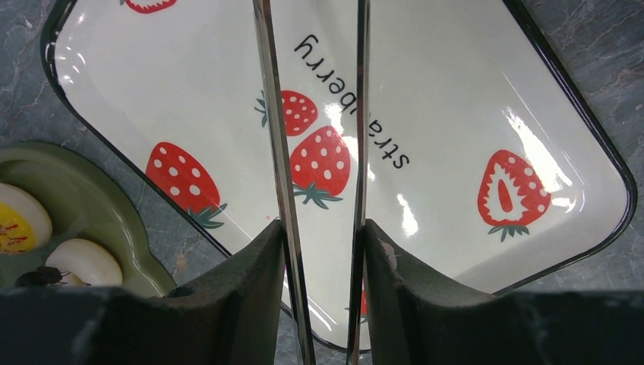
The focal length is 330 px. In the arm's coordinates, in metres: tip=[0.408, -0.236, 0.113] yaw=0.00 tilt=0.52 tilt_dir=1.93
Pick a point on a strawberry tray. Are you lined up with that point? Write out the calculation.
Strawberry tray: at (502, 189)
Where the gripper would land: (350, 158)
Gap right in the image: about 0.106 m
Gap up in the image: about -0.016 m
Image right, in the arm's axes = (cos(yaw), sin(yaw)) = (cos(0.00), sin(0.00)) = (1.000, 0.000)
Image up, in the arm's axes = (-sin(yaw), cos(yaw)) = (0.000, 1.000)
Move = gap right * image right + gap up * image up = 0.106 * (1.000, 0.000) + (-0.016) * (0.000, 1.000) = (0.106, -0.016) m
New position = tip + move = (0.408, -0.236) + (0.106, -0.016) = (0.514, -0.252) m
Distance to move = sqrt(0.106^2 + (-0.016)^2) = 0.107 m
Lined up (within 0.02 m)? 0.107 >= 0.02, so no
